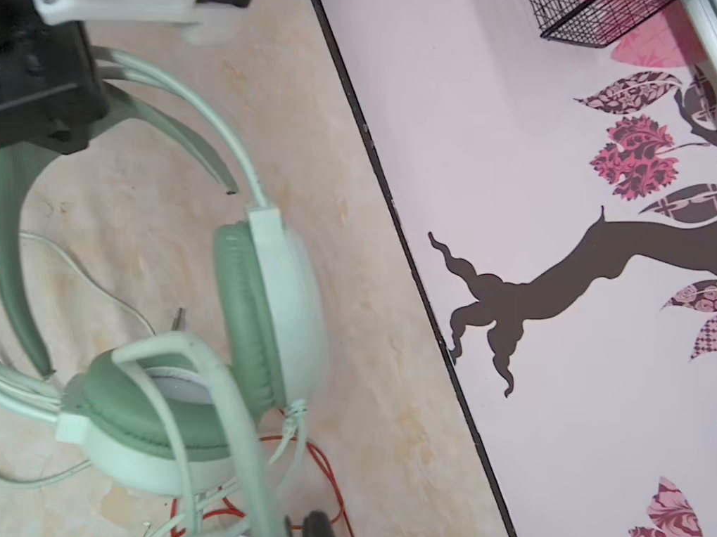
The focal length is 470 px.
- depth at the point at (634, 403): 25.1 in.
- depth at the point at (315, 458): 21.1 in.
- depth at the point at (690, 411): 23.7 in.
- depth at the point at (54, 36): 6.2 in.
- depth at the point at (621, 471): 26.1 in.
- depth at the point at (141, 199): 18.9 in.
